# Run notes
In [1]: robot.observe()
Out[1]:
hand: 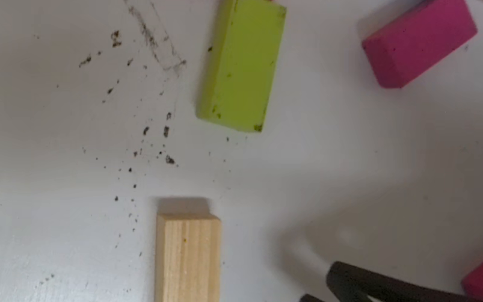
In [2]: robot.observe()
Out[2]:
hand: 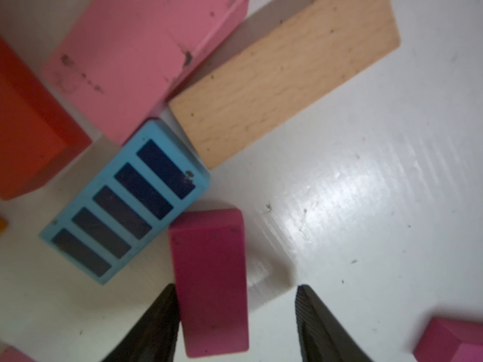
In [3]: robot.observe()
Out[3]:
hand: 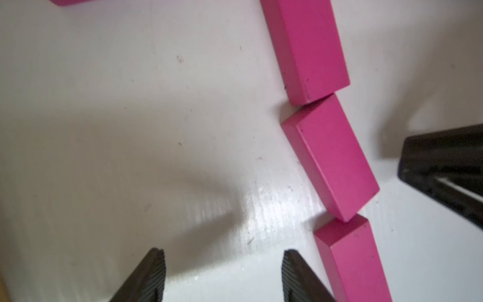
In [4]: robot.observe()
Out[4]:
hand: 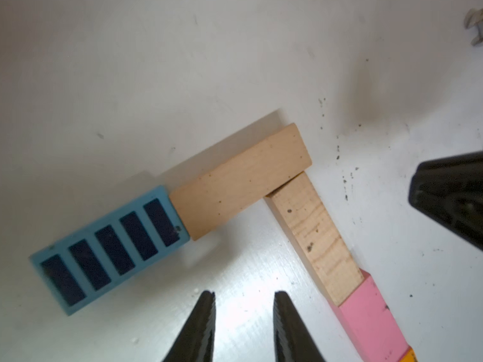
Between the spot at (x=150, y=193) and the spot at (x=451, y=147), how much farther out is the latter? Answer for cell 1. About 89 mm.
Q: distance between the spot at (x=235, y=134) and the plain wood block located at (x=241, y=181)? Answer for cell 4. 24 mm or so.
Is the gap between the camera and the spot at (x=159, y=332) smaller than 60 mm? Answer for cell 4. No.
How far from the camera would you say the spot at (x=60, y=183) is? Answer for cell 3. It's about 90 mm away.
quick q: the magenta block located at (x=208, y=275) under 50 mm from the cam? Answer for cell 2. No.
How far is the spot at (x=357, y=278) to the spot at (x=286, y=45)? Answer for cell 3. They're about 128 mm apart.
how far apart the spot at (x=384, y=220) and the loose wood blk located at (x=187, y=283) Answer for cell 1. It's about 124 mm.
